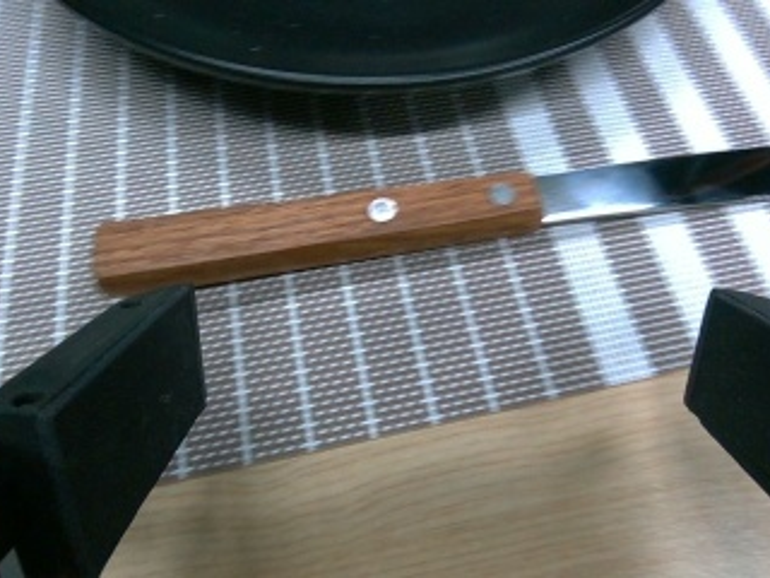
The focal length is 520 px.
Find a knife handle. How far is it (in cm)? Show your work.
Location: (217, 246)
Edges: (93, 262), (540, 204)
Size in pixels = sqrt((540 - 93)^2 + (262 - 204)^2) = 451 px
Physical size ≈ 9.6 cm
Depth = focal length * physical size / size in pixels = 520 * 9.6 / 451 = 11.1 cm
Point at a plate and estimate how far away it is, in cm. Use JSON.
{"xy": [330, 44], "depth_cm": 12.9}
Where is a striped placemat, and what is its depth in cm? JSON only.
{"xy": [80, 136], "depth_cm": 13.7}
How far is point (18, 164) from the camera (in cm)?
13.3
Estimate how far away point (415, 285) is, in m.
0.12
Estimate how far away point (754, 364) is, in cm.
7.6
